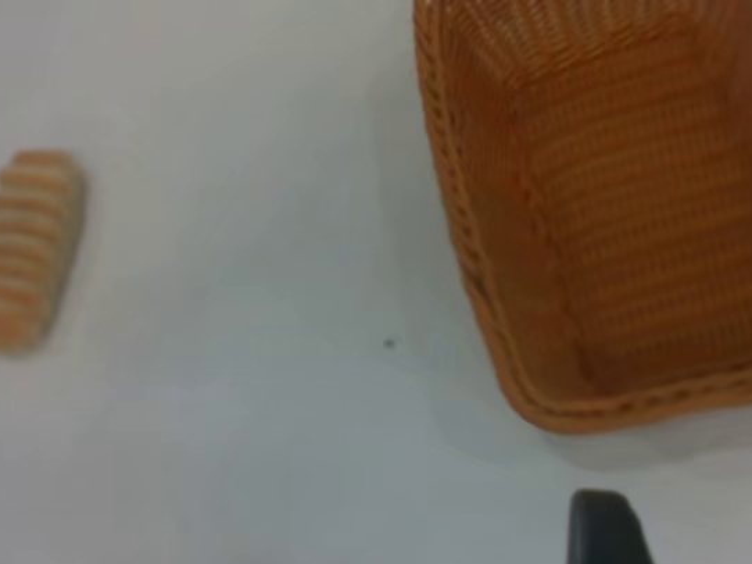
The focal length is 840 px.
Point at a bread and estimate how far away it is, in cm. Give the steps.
Position in the image: (33, 222)
Endpoints: (7, 352), (47, 152)
Size in pixels = √((47 − 7)² + (352 − 152)²) = 204 px
Actual size ≈ 14.5 cm
Depth = focal length × actual size / size in pixels = 840 × 14.5 / 204 = 59.7 cm
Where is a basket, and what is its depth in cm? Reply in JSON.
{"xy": [654, 163], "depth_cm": 50.2}
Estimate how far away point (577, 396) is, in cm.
43.6
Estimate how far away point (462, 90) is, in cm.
47.2
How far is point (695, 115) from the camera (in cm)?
50.6
